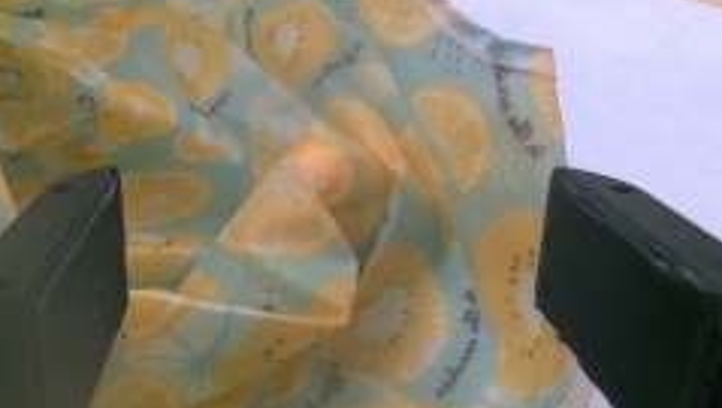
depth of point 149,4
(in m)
~0.185 m
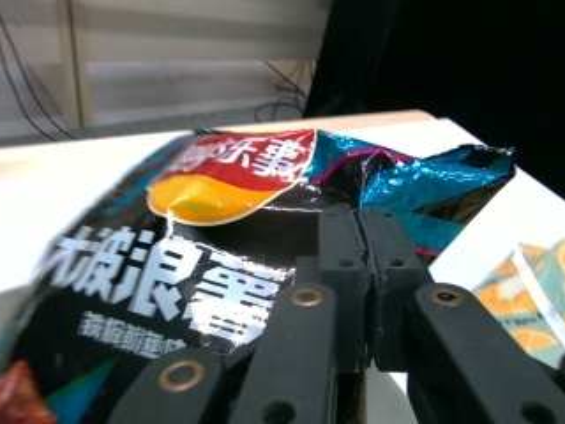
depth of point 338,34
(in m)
~1.353 m
